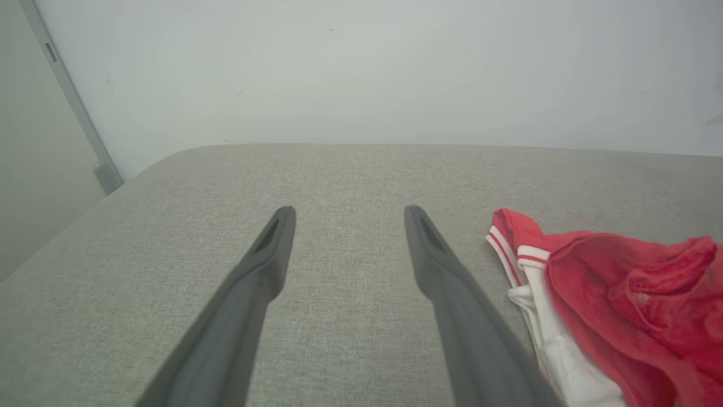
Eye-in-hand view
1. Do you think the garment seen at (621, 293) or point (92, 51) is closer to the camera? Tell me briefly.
Closer: the garment seen at (621, 293)
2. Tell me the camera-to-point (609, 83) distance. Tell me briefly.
55.0 centimeters or so.
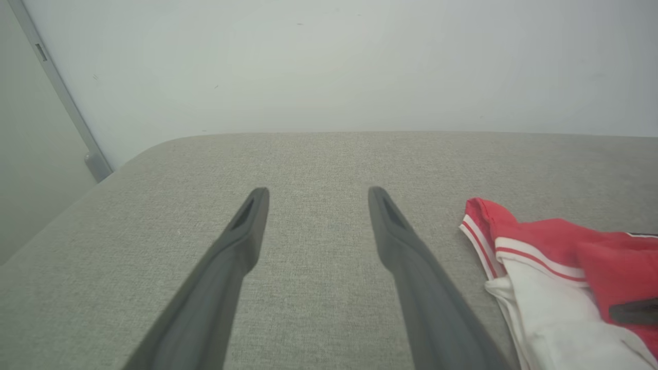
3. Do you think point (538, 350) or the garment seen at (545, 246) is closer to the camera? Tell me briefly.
Closer: point (538, 350)
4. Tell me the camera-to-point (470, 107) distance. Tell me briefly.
58.1 centimeters or so.
